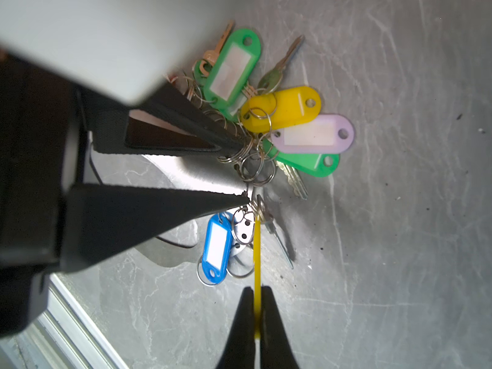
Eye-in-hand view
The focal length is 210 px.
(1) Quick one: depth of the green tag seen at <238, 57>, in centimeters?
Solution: Around 13 cm.
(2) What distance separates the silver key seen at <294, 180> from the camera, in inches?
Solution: I'd say 5 in.
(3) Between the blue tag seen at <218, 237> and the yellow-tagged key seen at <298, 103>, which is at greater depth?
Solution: The blue tag is the more distant one.
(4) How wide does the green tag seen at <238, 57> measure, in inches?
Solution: Around 1 in, I'd say.
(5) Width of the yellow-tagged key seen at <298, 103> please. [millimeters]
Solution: 21 mm or so.
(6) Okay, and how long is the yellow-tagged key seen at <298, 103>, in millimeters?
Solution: It measures roughly 50 mm.
